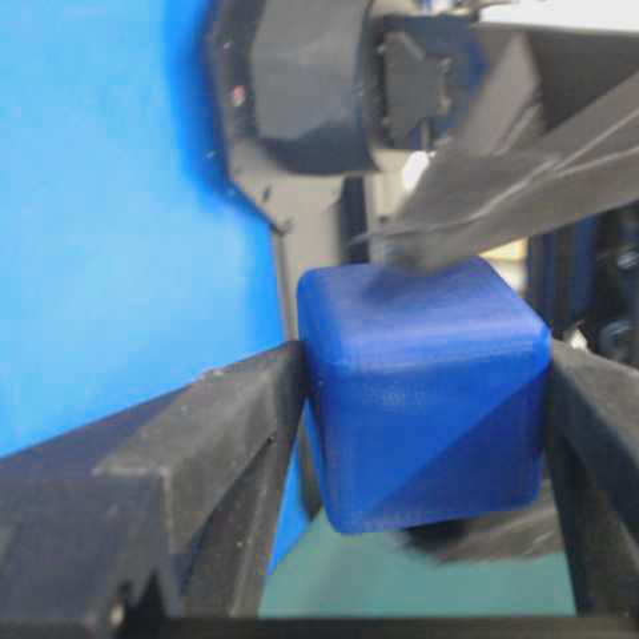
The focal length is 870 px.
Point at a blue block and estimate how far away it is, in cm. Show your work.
Location: (427, 365)
Endpoints: (311, 403), (543, 380)
Span in the image = √((543 - 311)² + (403 - 380)²) = 233 px
True span ≈ 3.7 cm
Distance = focal length · true span / span in the image = 870 · 3.7 / 233 = 13.8 cm
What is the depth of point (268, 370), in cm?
12.2
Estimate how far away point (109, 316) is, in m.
0.472
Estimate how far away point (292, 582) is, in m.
0.678
